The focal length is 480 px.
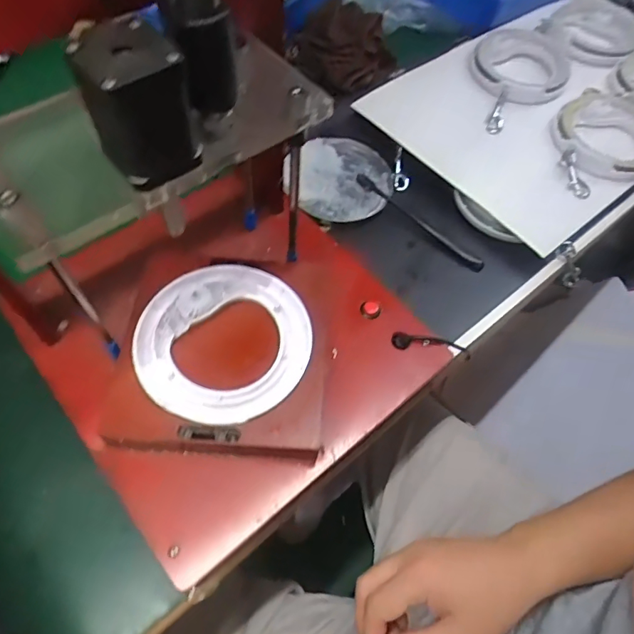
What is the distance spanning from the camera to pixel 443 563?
0.364 metres

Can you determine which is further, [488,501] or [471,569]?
[488,501]

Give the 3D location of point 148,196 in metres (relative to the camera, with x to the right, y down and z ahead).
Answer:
(-0.088, -0.063, 0.250)

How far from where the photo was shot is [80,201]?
0.248m

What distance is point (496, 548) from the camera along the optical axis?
0.378 m

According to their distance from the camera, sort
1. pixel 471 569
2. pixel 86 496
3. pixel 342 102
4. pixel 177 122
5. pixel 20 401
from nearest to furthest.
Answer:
pixel 177 122, pixel 471 569, pixel 86 496, pixel 20 401, pixel 342 102

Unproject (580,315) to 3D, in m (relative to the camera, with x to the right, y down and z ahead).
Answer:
(0.542, -0.004, 0.978)

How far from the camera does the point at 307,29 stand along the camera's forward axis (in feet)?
2.027

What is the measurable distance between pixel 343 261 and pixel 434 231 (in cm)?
13.9

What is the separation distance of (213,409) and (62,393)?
0.134 meters

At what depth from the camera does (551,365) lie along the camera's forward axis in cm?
98.5

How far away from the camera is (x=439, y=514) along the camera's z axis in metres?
0.589

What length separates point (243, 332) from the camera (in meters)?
0.378

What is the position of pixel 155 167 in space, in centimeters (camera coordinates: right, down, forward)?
(-8.0, -7.5, 23.7)

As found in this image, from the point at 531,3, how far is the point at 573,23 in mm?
72

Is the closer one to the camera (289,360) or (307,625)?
(289,360)

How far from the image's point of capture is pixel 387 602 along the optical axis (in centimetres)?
36.2

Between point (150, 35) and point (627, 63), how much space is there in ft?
2.350

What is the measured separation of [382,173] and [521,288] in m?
0.216

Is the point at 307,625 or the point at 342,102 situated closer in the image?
the point at 307,625

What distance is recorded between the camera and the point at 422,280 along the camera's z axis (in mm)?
520

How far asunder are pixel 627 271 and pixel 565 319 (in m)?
0.145

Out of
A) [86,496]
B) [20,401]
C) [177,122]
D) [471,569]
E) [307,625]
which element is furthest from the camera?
[307,625]
